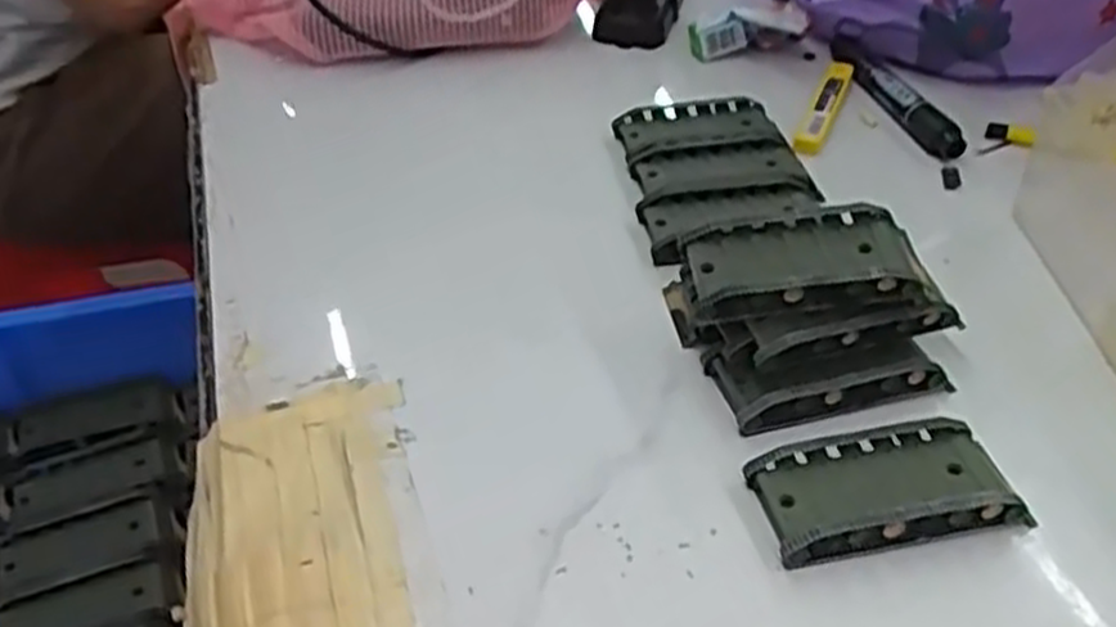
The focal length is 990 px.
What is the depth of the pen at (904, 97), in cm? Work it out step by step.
Edge pixels: (830, 43), (962, 155)
Actual span across the view ≈ 10.6 cm
Apparent span = √((962 − 830)² + (155 − 43)²) = 173 px
Distance = focal length × actual span ÷ apparent span = 990 × 10.6 ÷ 173 = 60.7 cm
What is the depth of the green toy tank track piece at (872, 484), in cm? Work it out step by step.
Edge pixels: (764, 512), (1000, 471)
Actual span across the view ≈ 8.9 cm
Apparent span = √((1000 − 764)² + (512 − 471)²) = 240 px
Distance = focal length × actual span ÷ apparent span = 990 × 8.9 ÷ 240 = 36.7 cm
